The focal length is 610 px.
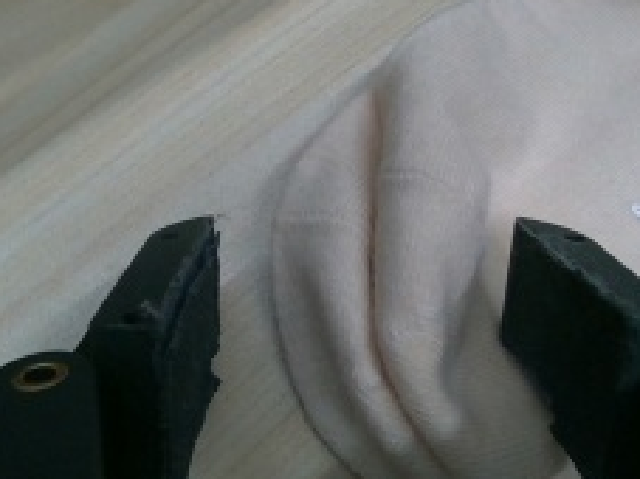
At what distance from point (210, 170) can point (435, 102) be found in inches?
1.86

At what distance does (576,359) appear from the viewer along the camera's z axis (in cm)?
7.6

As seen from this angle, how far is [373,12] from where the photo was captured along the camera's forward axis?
0.471 ft

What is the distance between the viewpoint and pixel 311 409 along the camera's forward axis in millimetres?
106

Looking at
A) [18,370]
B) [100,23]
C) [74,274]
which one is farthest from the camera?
[100,23]

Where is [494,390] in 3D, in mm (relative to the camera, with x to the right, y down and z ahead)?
(26, 22, 91)

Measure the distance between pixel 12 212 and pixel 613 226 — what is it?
0.12 m

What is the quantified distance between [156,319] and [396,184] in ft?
0.14

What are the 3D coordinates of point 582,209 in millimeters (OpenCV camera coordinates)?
(48, -5, 113)

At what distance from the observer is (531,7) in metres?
0.14

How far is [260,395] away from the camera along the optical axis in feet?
0.35

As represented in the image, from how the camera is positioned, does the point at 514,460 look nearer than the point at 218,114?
Yes

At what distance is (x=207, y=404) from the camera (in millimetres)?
101

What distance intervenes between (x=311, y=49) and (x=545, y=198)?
2.42 inches

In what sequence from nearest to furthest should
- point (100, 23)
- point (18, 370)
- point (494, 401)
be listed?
point (18, 370) → point (494, 401) → point (100, 23)

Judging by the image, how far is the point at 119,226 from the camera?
0.387 ft

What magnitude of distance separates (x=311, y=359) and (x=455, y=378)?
0.03 meters

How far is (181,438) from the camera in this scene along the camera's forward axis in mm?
75

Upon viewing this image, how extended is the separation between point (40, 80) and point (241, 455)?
0.291 ft

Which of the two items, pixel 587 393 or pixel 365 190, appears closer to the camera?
pixel 587 393

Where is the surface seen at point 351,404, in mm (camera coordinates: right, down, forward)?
(5, 28, 103)

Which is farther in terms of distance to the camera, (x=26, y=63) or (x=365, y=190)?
(x=26, y=63)

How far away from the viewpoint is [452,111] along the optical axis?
10.6 centimetres
